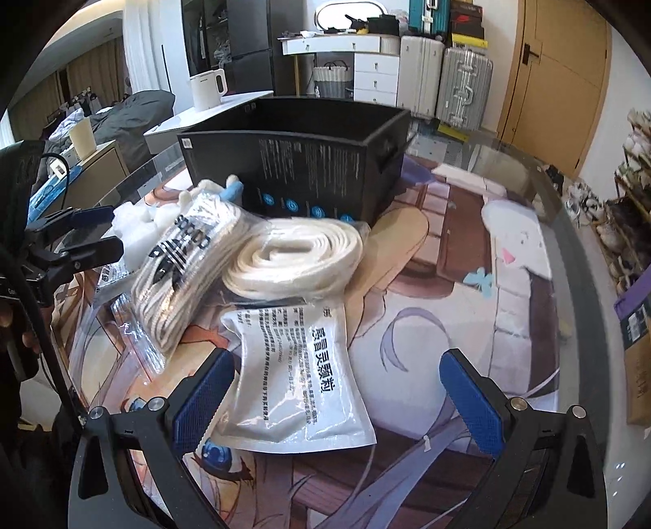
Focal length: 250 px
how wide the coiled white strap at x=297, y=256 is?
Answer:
0.075 metres
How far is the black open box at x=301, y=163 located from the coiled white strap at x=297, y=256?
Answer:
0.059 metres
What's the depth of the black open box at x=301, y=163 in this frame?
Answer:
0.140 metres
